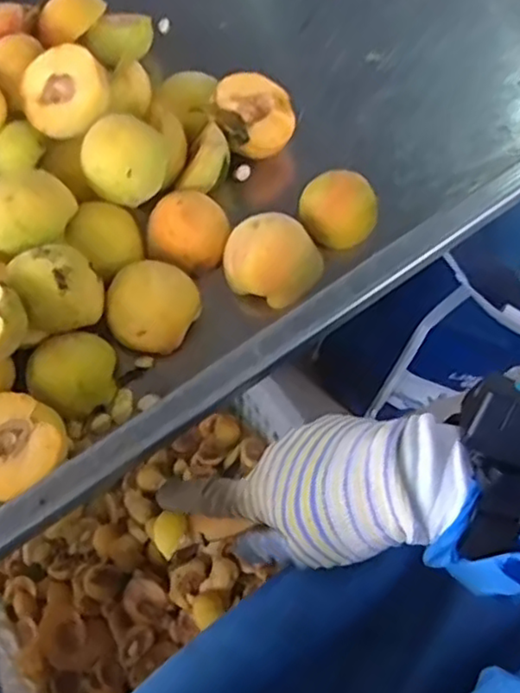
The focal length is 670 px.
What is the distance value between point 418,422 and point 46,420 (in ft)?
0.749

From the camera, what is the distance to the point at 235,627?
0.365 metres

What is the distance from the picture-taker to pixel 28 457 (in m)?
0.408

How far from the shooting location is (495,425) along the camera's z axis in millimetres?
293

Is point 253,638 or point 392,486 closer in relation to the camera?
point 392,486

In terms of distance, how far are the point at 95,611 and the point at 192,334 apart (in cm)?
29.6

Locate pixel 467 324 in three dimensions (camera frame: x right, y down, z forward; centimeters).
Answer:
(19.5, -1.8, 62.8)

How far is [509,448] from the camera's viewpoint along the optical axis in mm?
294

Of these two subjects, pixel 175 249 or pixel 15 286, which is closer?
pixel 15 286

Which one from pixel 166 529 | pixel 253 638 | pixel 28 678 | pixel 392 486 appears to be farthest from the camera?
pixel 28 678

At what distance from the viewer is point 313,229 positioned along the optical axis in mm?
511

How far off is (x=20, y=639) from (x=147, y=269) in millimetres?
398

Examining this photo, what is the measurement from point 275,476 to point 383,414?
47.6cm

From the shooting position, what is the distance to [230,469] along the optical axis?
0.647 meters

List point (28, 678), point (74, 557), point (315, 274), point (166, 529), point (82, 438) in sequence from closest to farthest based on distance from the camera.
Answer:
point (166, 529) → point (82, 438) → point (315, 274) → point (28, 678) → point (74, 557)

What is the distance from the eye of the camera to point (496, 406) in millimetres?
293

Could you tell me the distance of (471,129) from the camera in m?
0.991

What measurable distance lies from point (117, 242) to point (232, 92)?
14.5 cm

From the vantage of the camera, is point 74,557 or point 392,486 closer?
point 392,486

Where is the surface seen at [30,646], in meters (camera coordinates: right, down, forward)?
(-0.210, 0.276, 0.588)

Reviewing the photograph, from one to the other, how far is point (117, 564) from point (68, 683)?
11.2 cm

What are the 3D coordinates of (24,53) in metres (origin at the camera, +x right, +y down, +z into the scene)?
(-0.168, -0.207, 0.514)

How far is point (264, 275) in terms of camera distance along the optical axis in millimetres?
477
